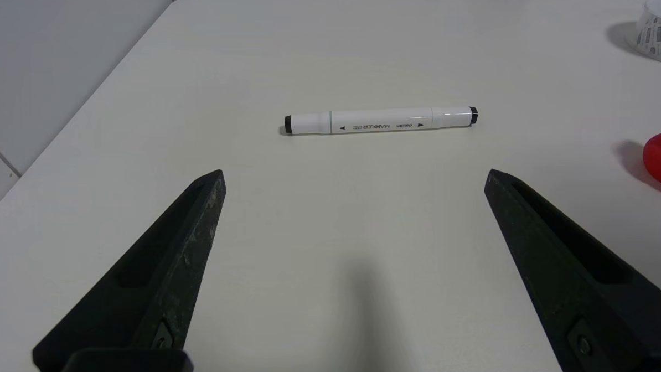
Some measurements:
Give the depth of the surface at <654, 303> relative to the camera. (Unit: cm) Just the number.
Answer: 6.9
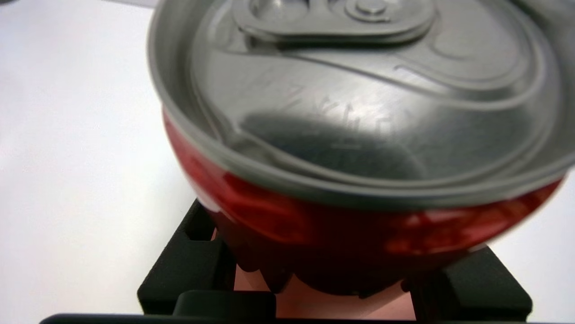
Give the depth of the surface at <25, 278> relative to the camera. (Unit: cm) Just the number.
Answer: 19.8
